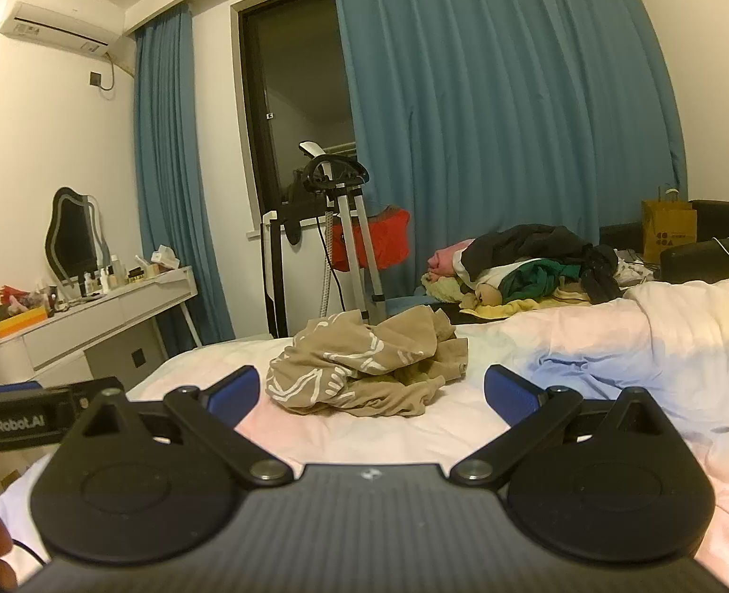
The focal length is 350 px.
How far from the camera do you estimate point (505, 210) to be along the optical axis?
4.775 feet

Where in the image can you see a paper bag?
(670,228)

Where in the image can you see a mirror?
(71,234)

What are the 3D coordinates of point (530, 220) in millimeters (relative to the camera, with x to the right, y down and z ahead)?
(749, -340, 1440)

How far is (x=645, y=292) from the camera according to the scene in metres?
0.527

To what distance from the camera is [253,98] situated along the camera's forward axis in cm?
169.9

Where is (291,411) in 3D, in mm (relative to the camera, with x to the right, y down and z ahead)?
(-93, 146, 426)

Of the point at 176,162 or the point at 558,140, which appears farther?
the point at 176,162

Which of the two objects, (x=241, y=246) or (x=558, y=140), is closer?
(x=558, y=140)

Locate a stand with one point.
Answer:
(348,227)

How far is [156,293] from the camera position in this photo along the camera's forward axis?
1.436m

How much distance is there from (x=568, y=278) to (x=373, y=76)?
118.9cm

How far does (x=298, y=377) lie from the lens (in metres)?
0.425

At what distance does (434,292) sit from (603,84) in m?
1.352

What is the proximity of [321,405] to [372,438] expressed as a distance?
0.088 m

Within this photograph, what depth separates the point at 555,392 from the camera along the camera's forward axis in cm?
8.6

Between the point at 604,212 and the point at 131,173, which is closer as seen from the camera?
the point at 604,212

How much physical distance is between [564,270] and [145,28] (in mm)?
2686

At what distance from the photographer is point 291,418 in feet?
1.338

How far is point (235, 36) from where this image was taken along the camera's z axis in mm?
1532
